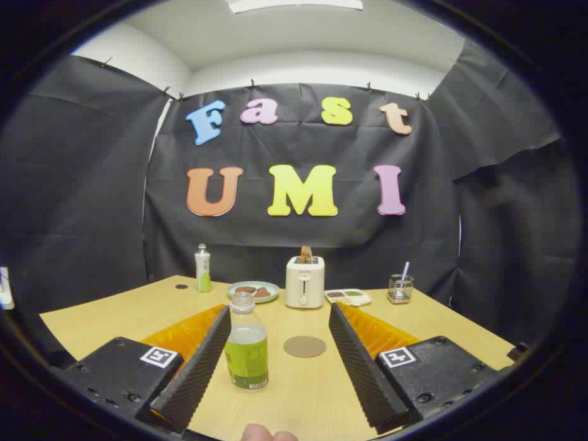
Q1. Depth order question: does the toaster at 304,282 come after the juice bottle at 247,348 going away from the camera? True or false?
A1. True.

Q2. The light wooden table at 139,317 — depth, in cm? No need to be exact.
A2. Depth: 35 cm.

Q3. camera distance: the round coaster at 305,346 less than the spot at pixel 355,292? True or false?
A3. True.

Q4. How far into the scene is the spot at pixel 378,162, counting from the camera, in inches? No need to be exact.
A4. Estimated at 37 in.

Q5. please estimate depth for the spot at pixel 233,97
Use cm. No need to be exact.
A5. Its depth is about 100 cm.

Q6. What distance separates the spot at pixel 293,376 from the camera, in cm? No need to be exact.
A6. Approximately 23 cm.

